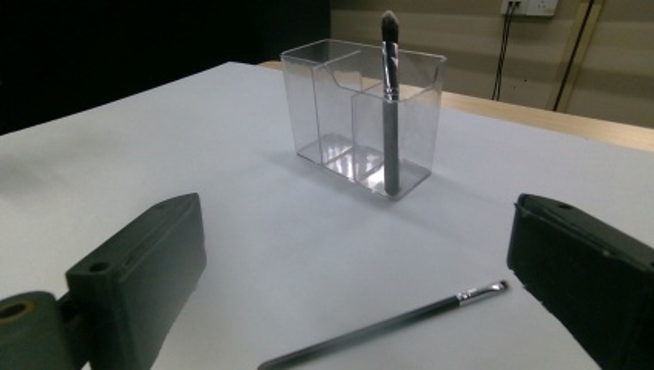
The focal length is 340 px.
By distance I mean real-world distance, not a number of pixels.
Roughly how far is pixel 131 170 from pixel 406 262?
289 millimetres

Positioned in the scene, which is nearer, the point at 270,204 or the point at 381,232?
the point at 381,232

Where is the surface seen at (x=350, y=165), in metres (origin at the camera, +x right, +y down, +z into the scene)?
(0.021, -0.016, 0.287)

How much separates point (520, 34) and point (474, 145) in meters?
1.179

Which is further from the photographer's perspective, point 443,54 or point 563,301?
point 443,54

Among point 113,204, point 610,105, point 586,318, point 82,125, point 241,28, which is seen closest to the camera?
point 586,318

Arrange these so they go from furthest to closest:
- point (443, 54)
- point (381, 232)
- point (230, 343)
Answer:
point (443, 54) > point (381, 232) > point (230, 343)

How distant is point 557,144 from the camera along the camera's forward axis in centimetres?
32.0

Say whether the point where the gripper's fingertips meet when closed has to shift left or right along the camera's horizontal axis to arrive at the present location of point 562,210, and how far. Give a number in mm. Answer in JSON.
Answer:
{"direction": "right", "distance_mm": 44}

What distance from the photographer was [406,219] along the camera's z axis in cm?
25.2

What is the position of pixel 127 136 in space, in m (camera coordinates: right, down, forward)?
(-0.245, -0.059, 0.410)

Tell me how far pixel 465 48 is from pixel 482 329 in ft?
4.665

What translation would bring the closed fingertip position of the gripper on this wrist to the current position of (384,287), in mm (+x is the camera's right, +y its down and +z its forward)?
(27, 57, 92)

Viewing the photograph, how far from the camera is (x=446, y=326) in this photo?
181mm

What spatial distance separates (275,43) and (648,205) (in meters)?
1.111

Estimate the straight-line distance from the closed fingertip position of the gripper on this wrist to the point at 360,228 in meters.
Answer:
0.138

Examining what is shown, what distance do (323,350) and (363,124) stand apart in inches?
6.12

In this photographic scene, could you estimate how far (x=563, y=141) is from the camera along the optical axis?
1.060ft

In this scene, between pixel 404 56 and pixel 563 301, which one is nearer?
pixel 563 301

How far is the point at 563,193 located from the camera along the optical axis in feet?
0.855

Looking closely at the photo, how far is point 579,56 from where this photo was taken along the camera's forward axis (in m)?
1.163

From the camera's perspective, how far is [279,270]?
0.728 feet

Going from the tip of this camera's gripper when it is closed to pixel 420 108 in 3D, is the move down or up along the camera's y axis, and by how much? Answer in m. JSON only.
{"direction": "up", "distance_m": 0.061}

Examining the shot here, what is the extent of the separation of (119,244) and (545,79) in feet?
5.009

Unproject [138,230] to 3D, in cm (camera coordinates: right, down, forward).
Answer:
(-3.7, 0.9, 6.6)

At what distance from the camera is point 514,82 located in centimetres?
131.7

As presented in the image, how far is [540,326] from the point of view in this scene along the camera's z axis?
176mm
